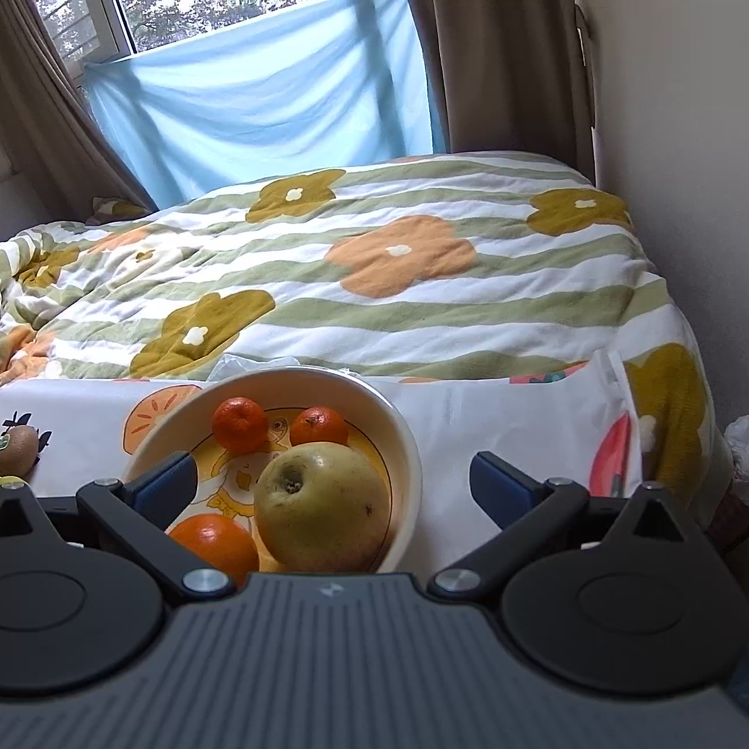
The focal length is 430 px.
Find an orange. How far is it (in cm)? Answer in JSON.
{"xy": [239, 422], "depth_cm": 28.1}
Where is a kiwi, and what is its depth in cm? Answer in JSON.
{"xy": [15, 451], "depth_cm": 32.3}
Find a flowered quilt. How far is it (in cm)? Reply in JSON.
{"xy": [463, 266], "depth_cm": 71.6}
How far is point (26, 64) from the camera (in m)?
1.063
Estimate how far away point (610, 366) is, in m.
0.240
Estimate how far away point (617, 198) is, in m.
0.755
